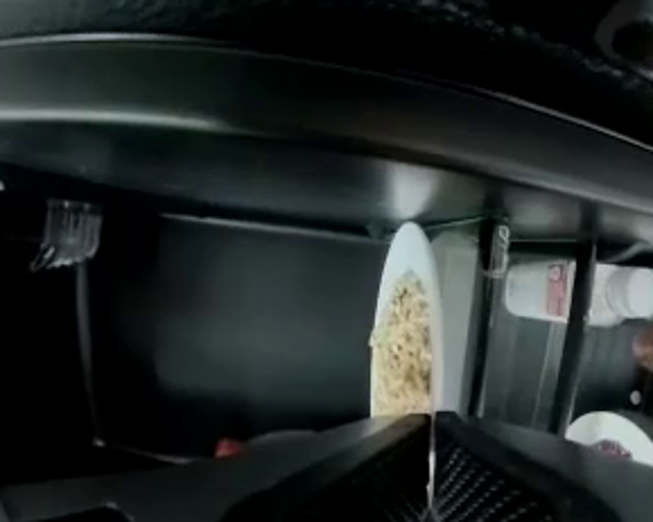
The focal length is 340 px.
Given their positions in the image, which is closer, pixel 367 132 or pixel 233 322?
pixel 367 132

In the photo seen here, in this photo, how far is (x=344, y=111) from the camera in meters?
0.054

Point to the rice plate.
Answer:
(405, 324)

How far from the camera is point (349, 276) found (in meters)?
0.366

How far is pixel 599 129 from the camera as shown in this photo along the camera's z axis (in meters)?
0.050

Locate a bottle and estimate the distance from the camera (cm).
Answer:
(613, 294), 19.3 cm

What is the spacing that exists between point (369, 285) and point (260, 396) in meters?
0.173

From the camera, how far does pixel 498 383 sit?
358 mm

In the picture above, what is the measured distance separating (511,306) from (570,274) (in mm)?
112

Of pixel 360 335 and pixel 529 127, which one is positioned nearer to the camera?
pixel 529 127

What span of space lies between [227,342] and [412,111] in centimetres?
36.6

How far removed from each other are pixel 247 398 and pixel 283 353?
6.9 centimetres

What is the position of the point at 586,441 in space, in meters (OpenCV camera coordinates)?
(0.233, 0.180, 0.239)

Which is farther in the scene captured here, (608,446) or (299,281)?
(299,281)

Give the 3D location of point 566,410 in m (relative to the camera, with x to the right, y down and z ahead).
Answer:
(0.111, 0.076, 0.131)

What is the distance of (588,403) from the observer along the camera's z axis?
35.5 cm

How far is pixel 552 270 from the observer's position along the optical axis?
26.0cm

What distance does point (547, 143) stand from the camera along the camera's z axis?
2.04 inches

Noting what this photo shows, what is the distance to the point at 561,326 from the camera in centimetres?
33.6
